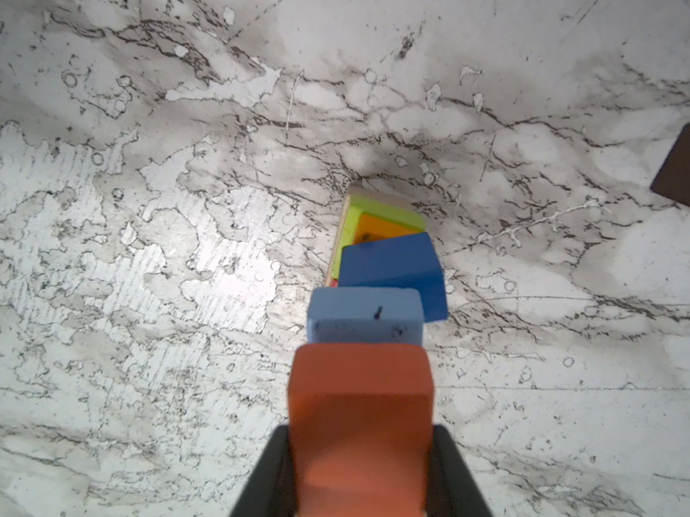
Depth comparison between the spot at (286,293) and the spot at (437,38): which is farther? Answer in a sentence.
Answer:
Measured from the camera, the farther of the spot at (286,293) and the spot at (437,38) is the spot at (286,293).
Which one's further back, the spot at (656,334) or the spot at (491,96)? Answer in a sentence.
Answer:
As for the spot at (656,334) and the spot at (491,96), the farther away is the spot at (656,334).
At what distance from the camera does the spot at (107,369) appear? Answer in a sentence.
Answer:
Seen from the camera, the spot at (107,369) lies at a depth of 22.1 cm.
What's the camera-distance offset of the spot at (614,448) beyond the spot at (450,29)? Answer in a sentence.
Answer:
The range offset of the spot at (614,448) beyond the spot at (450,29) is 7.8 cm.
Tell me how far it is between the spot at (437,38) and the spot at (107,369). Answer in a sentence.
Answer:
The straight-line distance between the spot at (437,38) and the spot at (107,369) is 21.9 cm.
